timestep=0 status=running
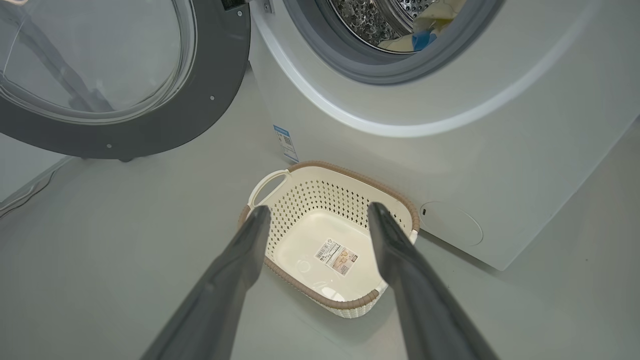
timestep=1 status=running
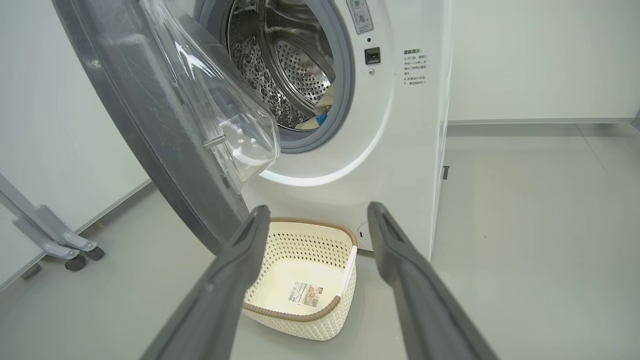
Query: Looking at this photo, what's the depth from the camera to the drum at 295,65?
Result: Approximately 735 mm.
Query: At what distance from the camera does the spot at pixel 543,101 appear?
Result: Approximately 778 mm.
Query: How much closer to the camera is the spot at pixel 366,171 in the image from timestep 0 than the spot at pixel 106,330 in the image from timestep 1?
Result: 137 mm.
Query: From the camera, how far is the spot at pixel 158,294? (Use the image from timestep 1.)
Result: Approximately 688 mm.
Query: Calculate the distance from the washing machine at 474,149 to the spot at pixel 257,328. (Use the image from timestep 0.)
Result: Approximately 459 mm.
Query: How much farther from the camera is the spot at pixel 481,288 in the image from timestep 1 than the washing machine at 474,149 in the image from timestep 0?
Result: 198 mm.
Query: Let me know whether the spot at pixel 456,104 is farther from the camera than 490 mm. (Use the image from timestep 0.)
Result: No.
